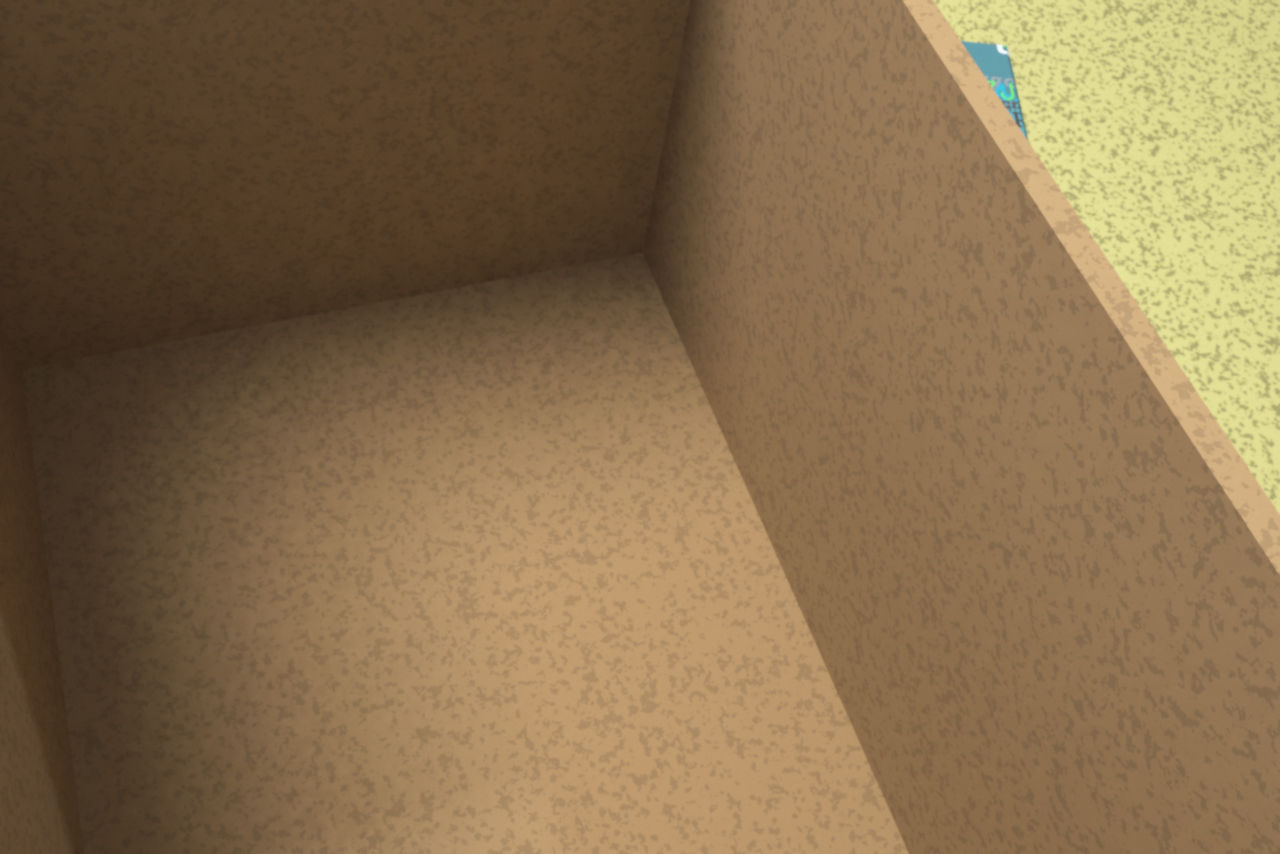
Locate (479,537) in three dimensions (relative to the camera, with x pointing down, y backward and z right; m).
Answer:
(0.030, -0.358, -0.044)

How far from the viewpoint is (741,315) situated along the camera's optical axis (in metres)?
0.353

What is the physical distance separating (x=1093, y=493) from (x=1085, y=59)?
145.7 centimetres

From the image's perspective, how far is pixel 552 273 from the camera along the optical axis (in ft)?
1.354

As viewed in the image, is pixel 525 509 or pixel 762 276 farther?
pixel 525 509

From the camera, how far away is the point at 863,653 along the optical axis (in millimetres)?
325

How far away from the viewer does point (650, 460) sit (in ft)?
1.243

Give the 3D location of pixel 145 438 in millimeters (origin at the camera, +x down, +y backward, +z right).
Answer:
(3, -362, -138)

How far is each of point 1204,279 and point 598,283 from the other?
112.7 cm

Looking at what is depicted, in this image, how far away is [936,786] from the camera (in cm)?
30.2

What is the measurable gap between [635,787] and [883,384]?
0.396 ft

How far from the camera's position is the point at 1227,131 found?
1.494 m

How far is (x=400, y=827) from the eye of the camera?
0.313 metres

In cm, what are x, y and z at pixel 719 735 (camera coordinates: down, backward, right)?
(7.9, -33.6, 2.0)

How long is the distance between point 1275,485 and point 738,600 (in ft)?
3.400

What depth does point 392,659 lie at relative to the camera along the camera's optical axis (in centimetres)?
33.6

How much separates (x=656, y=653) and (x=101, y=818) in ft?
0.461

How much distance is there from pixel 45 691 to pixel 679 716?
152 millimetres

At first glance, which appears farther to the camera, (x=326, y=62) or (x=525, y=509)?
(x=525, y=509)

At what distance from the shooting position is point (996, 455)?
24.6 cm

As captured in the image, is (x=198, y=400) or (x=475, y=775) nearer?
(x=475, y=775)
